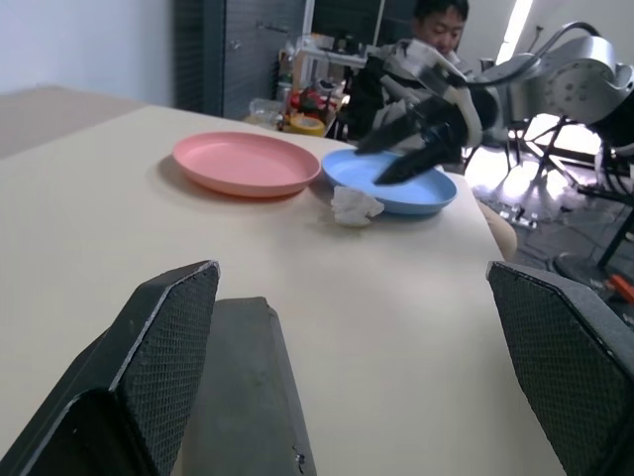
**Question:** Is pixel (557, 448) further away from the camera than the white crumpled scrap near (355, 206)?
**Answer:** No.

